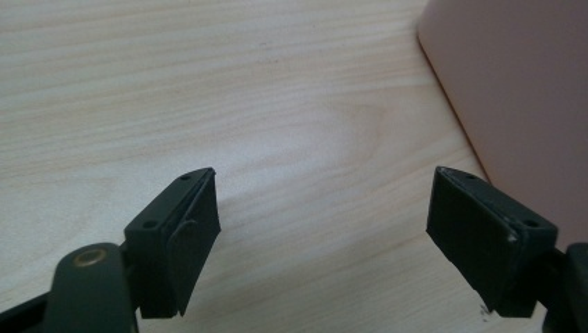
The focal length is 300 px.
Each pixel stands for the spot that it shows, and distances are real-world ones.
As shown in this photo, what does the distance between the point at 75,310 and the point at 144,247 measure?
1.7cm

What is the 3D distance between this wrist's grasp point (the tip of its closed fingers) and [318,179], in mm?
24

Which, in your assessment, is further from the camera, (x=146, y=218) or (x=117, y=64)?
(x=117, y=64)

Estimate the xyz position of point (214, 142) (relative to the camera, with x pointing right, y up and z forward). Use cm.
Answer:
(-3.5, 1.1, 13.3)

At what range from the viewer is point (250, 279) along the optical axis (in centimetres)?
12.3

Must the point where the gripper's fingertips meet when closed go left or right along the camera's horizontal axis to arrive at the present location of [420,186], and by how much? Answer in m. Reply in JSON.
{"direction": "right", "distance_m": 0.052}

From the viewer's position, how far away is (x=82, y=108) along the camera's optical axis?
0.414 feet

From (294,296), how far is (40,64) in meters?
0.14

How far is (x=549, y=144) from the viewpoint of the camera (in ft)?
0.39

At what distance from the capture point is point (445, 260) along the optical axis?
0.458 feet

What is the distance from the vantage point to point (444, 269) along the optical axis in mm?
139

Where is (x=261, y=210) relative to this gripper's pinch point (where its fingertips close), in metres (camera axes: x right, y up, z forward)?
(-0.024, -0.011, 0.017)

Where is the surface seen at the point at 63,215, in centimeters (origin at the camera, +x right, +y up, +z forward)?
(-9.0, -1.9, 11.6)

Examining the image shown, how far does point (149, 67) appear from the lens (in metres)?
0.14

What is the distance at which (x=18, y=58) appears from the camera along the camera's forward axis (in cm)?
12.6

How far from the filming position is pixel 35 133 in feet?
0.40

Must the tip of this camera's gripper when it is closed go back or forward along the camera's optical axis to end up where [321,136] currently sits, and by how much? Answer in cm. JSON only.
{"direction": "forward", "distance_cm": 2.9}

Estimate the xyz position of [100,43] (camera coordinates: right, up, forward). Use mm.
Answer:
(-87, 55, 134)

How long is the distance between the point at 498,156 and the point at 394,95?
0.186 feet

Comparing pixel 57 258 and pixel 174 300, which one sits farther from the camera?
pixel 57 258

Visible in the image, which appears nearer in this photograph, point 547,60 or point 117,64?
point 547,60

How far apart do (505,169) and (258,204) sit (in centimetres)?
11.5

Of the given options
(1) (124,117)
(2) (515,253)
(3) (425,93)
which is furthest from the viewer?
(3) (425,93)

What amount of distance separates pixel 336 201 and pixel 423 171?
0.158 feet

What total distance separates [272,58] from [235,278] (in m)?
0.10

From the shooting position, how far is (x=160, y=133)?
13.0cm

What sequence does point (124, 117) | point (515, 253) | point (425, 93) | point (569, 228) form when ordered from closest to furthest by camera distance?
point (515, 253) → point (569, 228) → point (124, 117) → point (425, 93)
